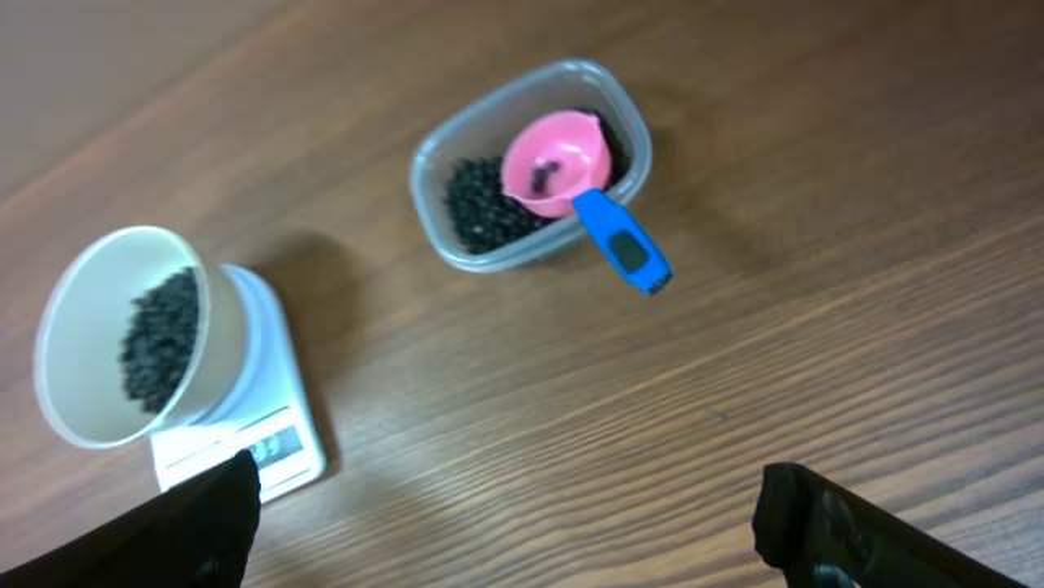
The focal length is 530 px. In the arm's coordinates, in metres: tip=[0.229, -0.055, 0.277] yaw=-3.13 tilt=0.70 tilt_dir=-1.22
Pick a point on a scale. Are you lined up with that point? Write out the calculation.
Scale: at (258, 422)
Where the gripper would land if it went straight down: (630, 435)
Offset right in the image ≈ -0.300 m
Offset up in the image ≈ 0.004 m
Image right, in the arm's axes = (cos(yaw), sin(yaw)) = (cos(-3.13), sin(-3.13)) = (-1.000, -0.012)
Image up, in the arm's axes = (-sin(yaw), cos(yaw)) = (0.012, -1.000)
Move = offset right · image right + offset up · image up = -0.300 · (-1.000, -0.012) + 0.004 · (0.012, -1.000) = (0.300, 0.000) m
Goal = tip + move = (0.229, -0.055) + (0.300, 0.000) = (0.529, -0.055) m
Distance to move = √(0.300² + 0.000²) = 0.300 m
Lined up (within 0.02 m)? 0.300 ≥ 0.02, so no
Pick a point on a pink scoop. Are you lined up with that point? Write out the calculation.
Pink scoop: at (563, 139)
Where the gripper would land if it went straight down: (630, 435)
Offset right in the image ≈ -0.037 m
Offset up in the image ≈ 0.205 m
Image right, in the arm's axes = (cos(yaw), sin(yaw)) = (cos(-3.13), sin(-3.13)) = (-1.000, -0.012)
Image up, in the arm's axes = (-sin(yaw), cos(yaw)) = (0.012, -1.000)
Move = offset right · image right + offset up · image up = -0.037 · (-1.000, -0.012) + 0.205 · (0.012, -1.000) = (0.039, -0.205) m
Goal = tip + move = (0.229, -0.055) + (0.039, -0.205) = (0.268, -0.260) m
Distance to move = √(0.039² + (-0.205)²) = 0.209 m
Lined up (within 0.02 m)? 0.209 ≥ 0.02, so no
